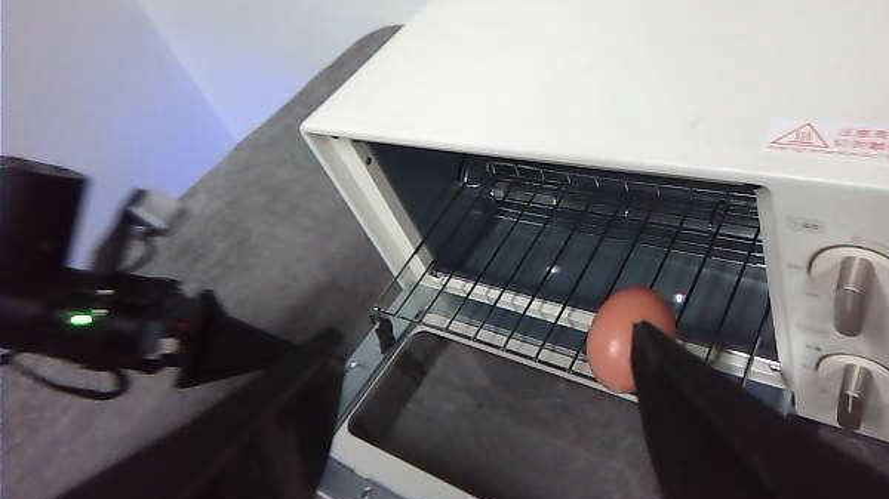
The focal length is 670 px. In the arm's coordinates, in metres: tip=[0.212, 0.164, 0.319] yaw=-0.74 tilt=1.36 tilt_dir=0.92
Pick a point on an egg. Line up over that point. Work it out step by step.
Egg: at (633, 305)
Going straight down, the gripper lands: below the picture
Offset right in the picture ≈ 0.013 m
Offset up in the picture ≈ 0.185 m
Picture right, in the arm's axes = (cos(yaw), sin(yaw)) = (cos(-0.74), sin(-0.74)) = (0.738, -0.674)
Picture up, in the arm's axes = (-sin(yaw), cos(yaw)) = (0.674, 0.738)
Move = offset right × picture right + offset up × picture up = 0.013 × (0.738, -0.674) + 0.185 × (0.674, 0.738) = (0.134, 0.128) m
New position = tip + move = (0.212, 0.164) + (0.134, 0.128) = (0.346, 0.292) m
Length of the move = √(0.134² + 0.128²) = 0.185 m
Lined up before moving (within 0.02 m)? 0.185 ≥ 0.02, so no
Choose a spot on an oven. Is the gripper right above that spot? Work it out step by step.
Oven: at (708, 128)
Going straight down, the gripper lands: below the picture
Offset right in the picture ≈ 0.072 m
Offset up in the picture ≈ 0.174 m
Picture right, in the arm's axes = (cos(yaw), sin(yaw)) = (cos(-0.74), sin(-0.74)) = (0.738, -0.674)
Picture up, in the arm's axes = (-sin(yaw), cos(yaw)) = (0.674, 0.738)
Move = offset right × picture right + offset up × picture up = 0.072 × (0.738, -0.674) + 0.174 × (0.674, 0.738) = (0.170, 0.080) m
New position = tip + move = (0.212, 0.164) + (0.170, 0.080) = (0.382, 0.244) m
Length of the move = √(0.170² + 0.080²) = 0.188 m
Lined up (within 0.02 m)? 0.188 ≥ 0.02, so no
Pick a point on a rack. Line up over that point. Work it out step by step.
Rack: at (528, 246)
Going straight down, the gripper lands: below the picture
Offset right in the picture ≈ -0.062 m
Offset up in the picture ≈ 0.336 m
Picture right, in the arm's axes = (cos(yaw), sin(yaw)) = (cos(-0.74), sin(-0.74)) = (0.738, -0.674)
Picture up, in the arm's axes = (-sin(yaw), cos(yaw)) = (0.674, 0.738)
Move = offset right × picture right + offset up × picture up = -0.062 × (0.738, -0.674) + 0.336 × (0.674, 0.738) = (0.181, 0.290) m
New position = tip + move = (0.212, 0.164) + (0.181, 0.290) = (0.393, 0.454) m
Length of the move = √(0.181² + 0.290²) = 0.342 m
Lined up before moving (within 0.02 m)? 0.342 ≥ 0.02, so no
